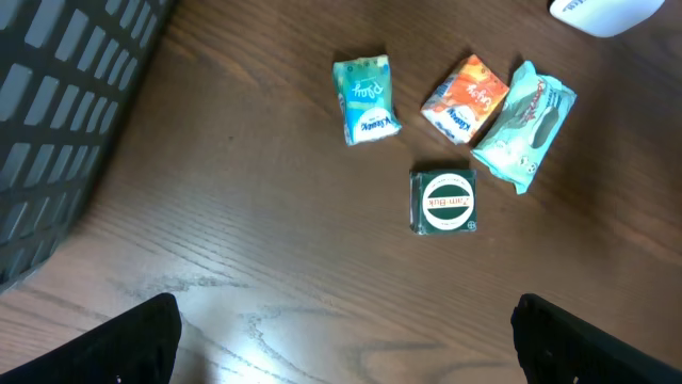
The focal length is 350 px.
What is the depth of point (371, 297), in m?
0.361
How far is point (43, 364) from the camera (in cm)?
6.2
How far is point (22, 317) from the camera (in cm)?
30.3
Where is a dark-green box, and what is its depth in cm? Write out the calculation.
Location: (443, 202)
Endpoints: (410, 202), (476, 202)
Size in pixels = 476 - 410 = 66 px
True size: about 6.7 cm
Depth = focal length * true size / size in pixels = 350 * 6.7 / 66 = 35.5 cm
